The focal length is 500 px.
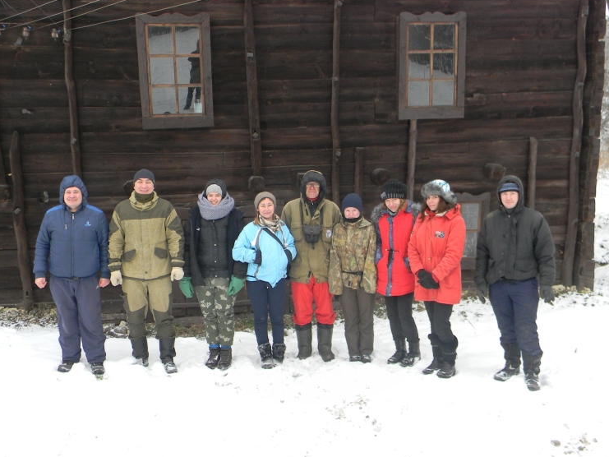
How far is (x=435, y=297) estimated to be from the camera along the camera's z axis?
487 centimetres

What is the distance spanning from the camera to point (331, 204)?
5.42 meters

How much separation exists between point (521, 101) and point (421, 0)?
88.2 inches

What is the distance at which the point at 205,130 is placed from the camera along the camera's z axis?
7586 millimetres

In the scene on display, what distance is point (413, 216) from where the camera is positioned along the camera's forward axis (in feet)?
16.9

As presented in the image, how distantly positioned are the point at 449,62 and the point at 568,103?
207cm

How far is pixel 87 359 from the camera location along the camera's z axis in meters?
5.12

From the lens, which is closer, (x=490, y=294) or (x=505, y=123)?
(x=490, y=294)

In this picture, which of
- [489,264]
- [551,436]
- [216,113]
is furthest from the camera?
[216,113]

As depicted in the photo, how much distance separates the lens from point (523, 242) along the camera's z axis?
15.2 feet

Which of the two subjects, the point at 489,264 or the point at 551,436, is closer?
the point at 551,436

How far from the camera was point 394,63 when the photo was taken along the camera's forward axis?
7659 mm

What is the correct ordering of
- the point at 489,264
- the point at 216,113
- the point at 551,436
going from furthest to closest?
1. the point at 216,113
2. the point at 489,264
3. the point at 551,436

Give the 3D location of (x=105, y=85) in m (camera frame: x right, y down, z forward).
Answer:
(-2.89, -2.08, 7.33)

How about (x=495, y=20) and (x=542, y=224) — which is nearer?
(x=542, y=224)

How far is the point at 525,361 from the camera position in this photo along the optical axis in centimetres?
478

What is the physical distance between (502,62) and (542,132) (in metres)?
1.31

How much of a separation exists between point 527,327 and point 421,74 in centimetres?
452

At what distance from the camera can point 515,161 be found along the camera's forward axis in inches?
317

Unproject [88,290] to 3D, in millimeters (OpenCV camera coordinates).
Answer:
(-2135, 613, 5008)

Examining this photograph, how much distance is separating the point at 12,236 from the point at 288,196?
4.21m

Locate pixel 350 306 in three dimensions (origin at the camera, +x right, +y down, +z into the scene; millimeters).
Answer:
(494, 840, 5374)

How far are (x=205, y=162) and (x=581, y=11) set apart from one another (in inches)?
247
